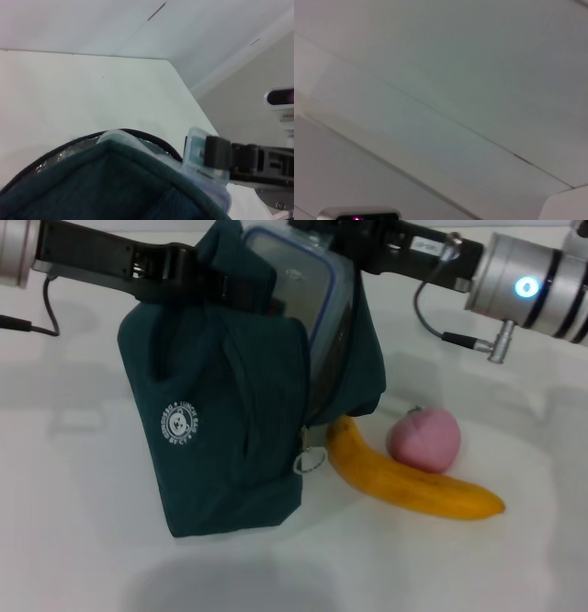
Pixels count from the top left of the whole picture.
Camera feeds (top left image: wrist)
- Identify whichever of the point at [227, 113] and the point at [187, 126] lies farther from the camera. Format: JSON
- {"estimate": "point at [227, 113]"}
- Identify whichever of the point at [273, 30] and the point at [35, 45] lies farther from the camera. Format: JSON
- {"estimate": "point at [273, 30]"}
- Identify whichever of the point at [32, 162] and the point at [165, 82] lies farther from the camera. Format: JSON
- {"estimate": "point at [165, 82]"}
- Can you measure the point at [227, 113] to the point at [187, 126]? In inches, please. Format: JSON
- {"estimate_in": 32.4}
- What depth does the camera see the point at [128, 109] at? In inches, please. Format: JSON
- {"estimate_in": 24.0}
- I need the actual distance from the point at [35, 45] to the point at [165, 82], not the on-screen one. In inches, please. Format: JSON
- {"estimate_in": 14.2}
